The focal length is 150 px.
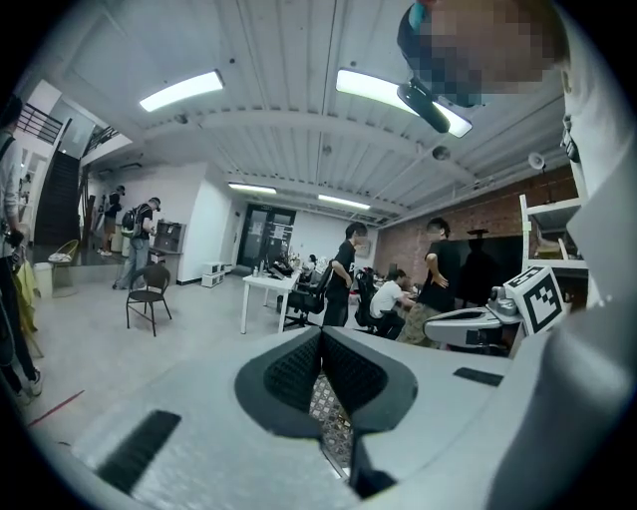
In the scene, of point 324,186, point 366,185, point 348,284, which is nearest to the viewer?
point 348,284

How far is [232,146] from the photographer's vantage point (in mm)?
2249

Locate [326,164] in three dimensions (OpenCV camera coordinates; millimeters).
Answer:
(152, -1750, 2629)

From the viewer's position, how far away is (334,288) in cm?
159.8

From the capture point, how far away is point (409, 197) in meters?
3.145

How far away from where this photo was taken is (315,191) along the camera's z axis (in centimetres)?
359.4

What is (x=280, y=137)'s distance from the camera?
2006 mm

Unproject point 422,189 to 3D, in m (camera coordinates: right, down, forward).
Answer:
(2.169, -1.379, 2.627)

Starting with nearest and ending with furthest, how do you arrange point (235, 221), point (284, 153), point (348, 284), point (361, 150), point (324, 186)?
point (348, 284)
point (361, 150)
point (284, 153)
point (324, 186)
point (235, 221)

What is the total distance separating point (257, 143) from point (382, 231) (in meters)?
4.546

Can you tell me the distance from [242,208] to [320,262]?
3493 millimetres

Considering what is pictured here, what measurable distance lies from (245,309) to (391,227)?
14.967ft

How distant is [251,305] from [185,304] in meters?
1.196

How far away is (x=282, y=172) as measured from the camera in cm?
319.1

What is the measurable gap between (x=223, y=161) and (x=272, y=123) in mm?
2151

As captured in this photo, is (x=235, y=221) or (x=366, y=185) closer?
(x=366, y=185)

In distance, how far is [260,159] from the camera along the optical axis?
270.5cm

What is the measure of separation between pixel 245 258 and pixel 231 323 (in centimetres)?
335.6

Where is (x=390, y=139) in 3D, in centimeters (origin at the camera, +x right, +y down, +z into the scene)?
(90.9, -147.0, 151.6)

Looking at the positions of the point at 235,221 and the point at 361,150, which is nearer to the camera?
the point at 361,150

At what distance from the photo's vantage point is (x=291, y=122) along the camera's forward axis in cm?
145.4

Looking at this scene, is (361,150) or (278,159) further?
(278,159)

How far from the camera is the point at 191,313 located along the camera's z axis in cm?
177.9
